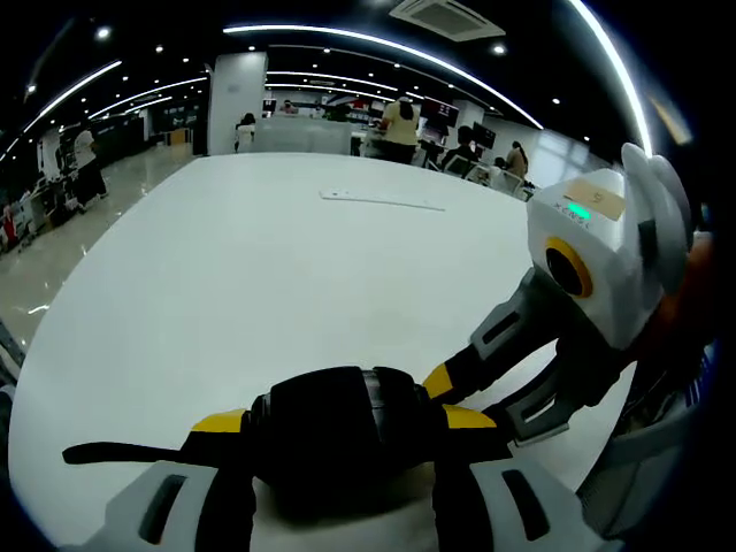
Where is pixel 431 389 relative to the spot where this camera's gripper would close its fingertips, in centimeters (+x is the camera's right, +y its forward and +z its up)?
(4.6, 3.0, -0.6)

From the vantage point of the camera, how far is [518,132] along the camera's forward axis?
430.2cm

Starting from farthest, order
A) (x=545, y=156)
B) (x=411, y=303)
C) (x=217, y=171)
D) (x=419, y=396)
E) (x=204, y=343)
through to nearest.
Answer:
(x=545, y=156)
(x=217, y=171)
(x=411, y=303)
(x=204, y=343)
(x=419, y=396)

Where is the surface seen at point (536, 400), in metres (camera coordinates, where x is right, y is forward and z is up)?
(0.094, 0.093, -0.057)

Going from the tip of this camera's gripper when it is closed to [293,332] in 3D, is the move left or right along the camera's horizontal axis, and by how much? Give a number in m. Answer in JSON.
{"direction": "left", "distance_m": 0.057}

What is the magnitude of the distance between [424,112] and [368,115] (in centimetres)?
274.6

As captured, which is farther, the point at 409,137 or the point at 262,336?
the point at 409,137

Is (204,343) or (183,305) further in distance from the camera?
(183,305)

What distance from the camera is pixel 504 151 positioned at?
4835 millimetres

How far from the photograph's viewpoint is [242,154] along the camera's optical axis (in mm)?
774

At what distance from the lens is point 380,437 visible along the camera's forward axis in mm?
73

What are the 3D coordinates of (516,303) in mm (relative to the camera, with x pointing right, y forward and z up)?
(102, 132, -8)

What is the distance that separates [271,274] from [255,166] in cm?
56.3

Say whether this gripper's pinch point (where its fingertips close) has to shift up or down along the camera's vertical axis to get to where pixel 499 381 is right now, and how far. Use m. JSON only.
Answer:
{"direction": "down", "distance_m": 0.027}

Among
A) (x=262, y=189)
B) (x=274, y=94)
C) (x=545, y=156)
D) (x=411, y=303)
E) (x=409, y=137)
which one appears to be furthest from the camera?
(x=274, y=94)

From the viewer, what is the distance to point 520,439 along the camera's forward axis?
0.09m

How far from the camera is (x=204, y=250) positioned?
10.58 inches

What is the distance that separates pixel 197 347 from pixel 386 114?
3.39 meters

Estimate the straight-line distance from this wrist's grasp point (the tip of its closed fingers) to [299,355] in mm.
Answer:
85

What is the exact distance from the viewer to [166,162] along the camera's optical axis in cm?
336.7

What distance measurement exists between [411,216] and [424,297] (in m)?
0.25

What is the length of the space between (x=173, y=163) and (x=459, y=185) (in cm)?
528.3

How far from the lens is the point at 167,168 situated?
10.408 ft

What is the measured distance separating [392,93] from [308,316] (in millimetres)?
7218

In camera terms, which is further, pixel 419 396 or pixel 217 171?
pixel 217 171

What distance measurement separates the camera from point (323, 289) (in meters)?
0.25

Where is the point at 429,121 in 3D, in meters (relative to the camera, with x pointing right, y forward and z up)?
(1.238, 3.276, 2.872)
